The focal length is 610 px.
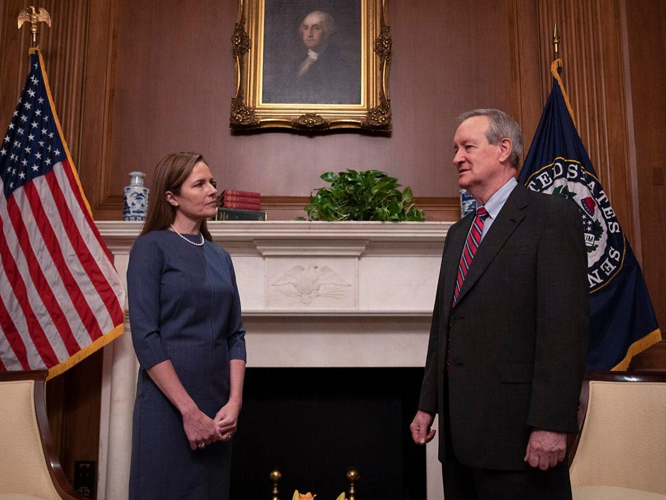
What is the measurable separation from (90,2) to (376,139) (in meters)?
1.91

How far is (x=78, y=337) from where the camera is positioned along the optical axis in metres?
3.03

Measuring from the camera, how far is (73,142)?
3.55 m

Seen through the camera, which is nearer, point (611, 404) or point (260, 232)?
point (611, 404)

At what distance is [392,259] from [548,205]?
1.66 m

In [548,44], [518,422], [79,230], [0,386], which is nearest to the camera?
[518,422]

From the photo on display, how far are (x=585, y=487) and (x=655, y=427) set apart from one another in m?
0.39

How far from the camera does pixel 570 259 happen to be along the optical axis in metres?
1.57

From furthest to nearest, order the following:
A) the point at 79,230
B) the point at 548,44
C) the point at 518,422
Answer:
the point at 548,44 > the point at 79,230 > the point at 518,422

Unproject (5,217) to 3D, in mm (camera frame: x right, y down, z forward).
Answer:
(-1677, -168, 3137)

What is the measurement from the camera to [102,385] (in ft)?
10.8

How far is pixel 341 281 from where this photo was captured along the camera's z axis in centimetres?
323

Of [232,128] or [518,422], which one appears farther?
[232,128]

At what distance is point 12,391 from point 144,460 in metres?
1.03

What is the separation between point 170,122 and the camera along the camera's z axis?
3638 millimetres

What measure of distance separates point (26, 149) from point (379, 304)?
2.05m

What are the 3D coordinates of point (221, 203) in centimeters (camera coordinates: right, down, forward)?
(-63, -26, 345)

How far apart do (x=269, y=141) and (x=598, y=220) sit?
1.88 metres

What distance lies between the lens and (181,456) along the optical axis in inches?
69.8

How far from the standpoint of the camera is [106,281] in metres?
3.07

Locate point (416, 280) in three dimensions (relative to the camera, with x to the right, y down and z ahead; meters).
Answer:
(0.44, 0.16, 3.28)

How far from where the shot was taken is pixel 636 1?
3.74 meters
